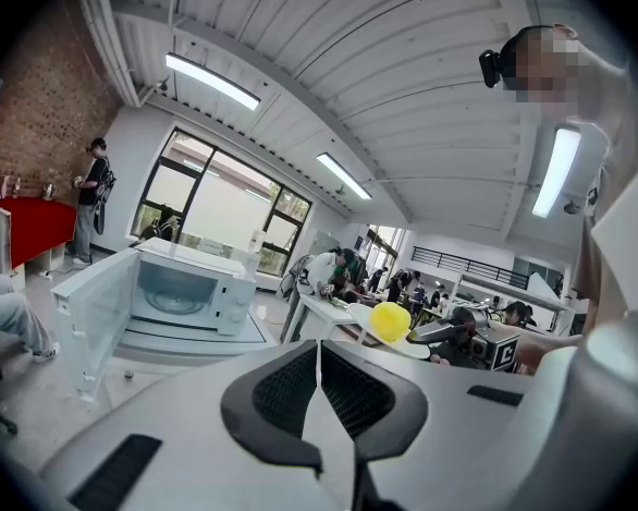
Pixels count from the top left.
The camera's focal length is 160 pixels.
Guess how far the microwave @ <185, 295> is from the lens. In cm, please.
64.2 cm.
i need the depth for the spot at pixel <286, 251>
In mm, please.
4451 mm.
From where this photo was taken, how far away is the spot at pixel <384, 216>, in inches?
160.7 in.
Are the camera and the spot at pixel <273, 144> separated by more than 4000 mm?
No.
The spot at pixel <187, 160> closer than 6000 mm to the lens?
Yes.
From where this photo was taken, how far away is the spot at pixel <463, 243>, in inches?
197.2 in.
